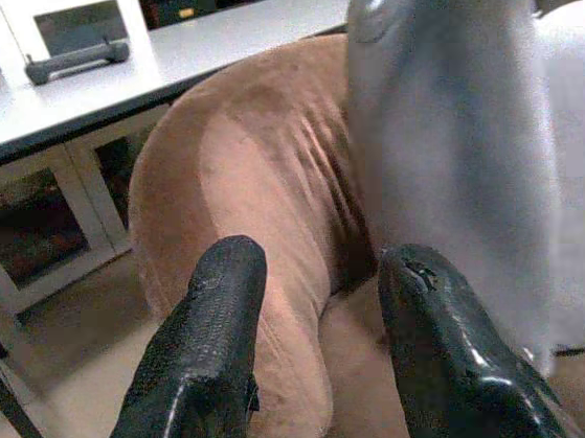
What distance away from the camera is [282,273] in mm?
491

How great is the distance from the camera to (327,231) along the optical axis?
651 millimetres

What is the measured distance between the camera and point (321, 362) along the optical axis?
1.606 feet

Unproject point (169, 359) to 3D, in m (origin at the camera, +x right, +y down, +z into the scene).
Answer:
(-0.018, 0.020, 0.061)

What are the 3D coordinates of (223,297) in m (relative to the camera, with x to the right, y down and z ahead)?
(-0.012, 0.013, 0.072)

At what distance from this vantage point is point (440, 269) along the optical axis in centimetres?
7.9

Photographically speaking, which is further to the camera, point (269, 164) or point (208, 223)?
point (269, 164)

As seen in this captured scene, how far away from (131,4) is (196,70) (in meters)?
0.667

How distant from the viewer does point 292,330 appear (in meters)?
0.436

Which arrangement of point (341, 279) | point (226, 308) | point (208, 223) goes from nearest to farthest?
1. point (226, 308)
2. point (208, 223)
3. point (341, 279)

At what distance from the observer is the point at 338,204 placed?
0.663 m

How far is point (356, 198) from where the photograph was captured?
0.687 metres

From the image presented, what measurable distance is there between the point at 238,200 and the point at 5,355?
41.69 inches

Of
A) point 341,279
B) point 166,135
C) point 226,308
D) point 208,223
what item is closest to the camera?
point 226,308

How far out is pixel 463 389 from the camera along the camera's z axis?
0.199ft

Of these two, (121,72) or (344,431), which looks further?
(121,72)

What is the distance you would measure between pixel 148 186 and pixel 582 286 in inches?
19.80

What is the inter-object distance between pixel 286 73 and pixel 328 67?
0.249 ft

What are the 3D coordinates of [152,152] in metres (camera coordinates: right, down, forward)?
(-0.175, -0.083, 0.531)

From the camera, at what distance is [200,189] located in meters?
0.473

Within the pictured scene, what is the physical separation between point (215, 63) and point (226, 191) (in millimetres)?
337

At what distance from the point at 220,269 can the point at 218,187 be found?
0.416 meters

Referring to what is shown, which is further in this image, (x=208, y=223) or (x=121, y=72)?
(x=121, y=72)
